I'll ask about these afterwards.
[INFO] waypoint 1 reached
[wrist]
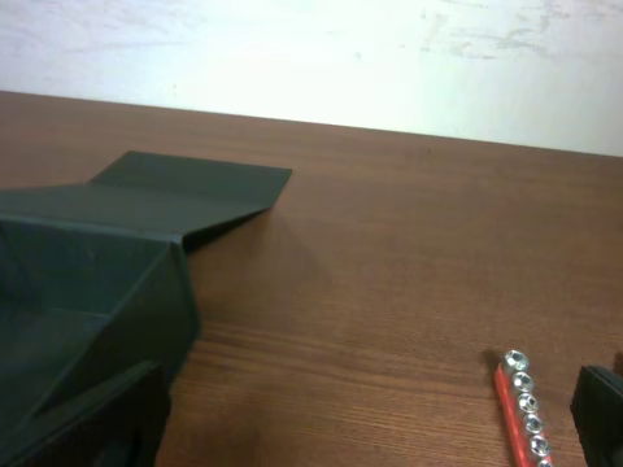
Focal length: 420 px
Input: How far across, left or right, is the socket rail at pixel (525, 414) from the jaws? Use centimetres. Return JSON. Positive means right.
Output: {"right_cm": 9.1}
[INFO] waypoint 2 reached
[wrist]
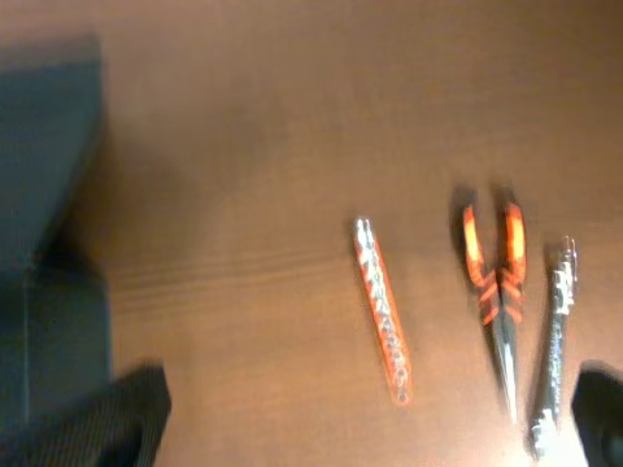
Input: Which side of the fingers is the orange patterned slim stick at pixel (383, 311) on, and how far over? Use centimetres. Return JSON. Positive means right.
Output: {"right_cm": 1.0}
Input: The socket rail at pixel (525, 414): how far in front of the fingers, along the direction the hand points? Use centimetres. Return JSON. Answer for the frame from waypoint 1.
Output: {"answer_cm": 11.0}
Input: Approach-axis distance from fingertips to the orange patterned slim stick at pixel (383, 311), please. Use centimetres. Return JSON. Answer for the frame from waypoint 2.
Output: {"answer_cm": 21.5}
